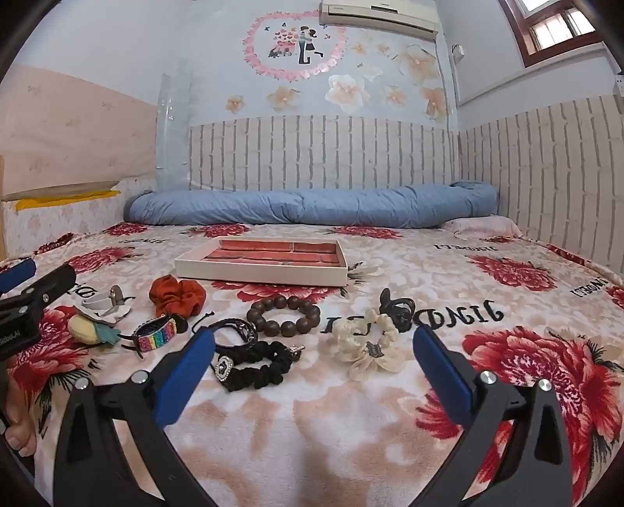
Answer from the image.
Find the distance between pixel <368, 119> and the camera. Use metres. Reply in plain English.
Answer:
Maybe 1.31 m.
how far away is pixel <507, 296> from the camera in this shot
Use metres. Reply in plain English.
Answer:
Roughly 0.33 m from the viewpoint.
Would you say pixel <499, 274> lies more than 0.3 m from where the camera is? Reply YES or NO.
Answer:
YES
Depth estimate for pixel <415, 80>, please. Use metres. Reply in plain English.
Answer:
The camera is 1.20 m from pixel <415, 80>.
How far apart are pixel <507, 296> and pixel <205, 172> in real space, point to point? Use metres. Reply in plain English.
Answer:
1.64 m or so.
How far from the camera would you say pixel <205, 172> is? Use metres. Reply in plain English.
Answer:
1.41 m or so.
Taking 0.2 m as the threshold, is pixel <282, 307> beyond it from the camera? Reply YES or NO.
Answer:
YES
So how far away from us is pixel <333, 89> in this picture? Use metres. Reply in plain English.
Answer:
1.26 m.
